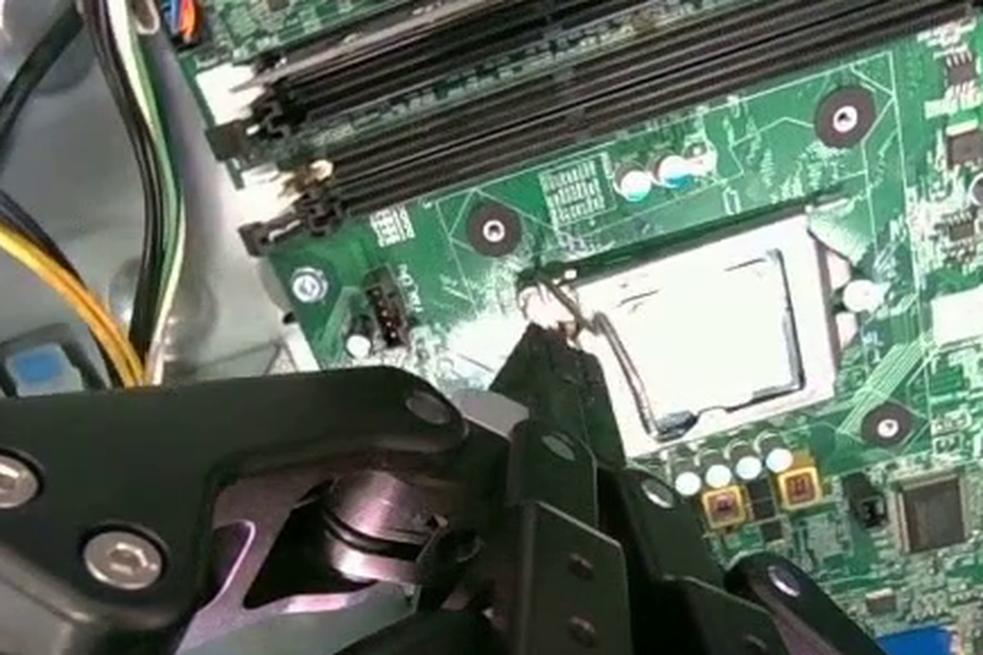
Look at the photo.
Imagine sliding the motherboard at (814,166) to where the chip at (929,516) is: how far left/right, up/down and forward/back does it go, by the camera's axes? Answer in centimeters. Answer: 4.4 cm right, 7.7 cm down, 4.0 cm forward
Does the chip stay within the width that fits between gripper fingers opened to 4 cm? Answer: yep
